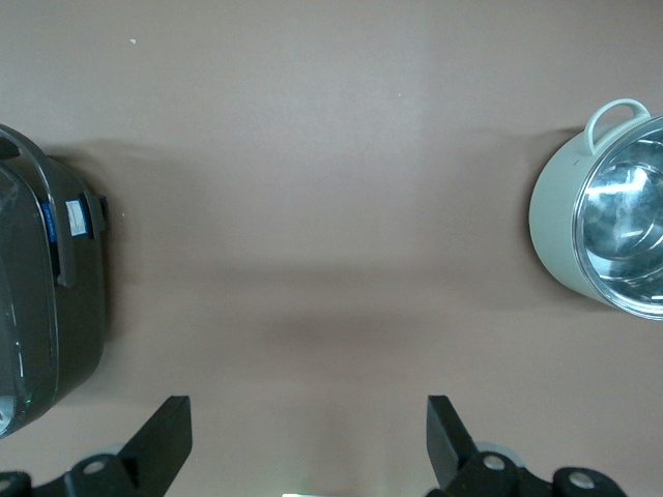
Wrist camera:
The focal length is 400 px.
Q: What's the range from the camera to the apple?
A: This photo doesn't show any apple.
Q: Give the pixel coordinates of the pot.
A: [580, 223]
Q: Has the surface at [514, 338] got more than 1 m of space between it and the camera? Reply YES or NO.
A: NO
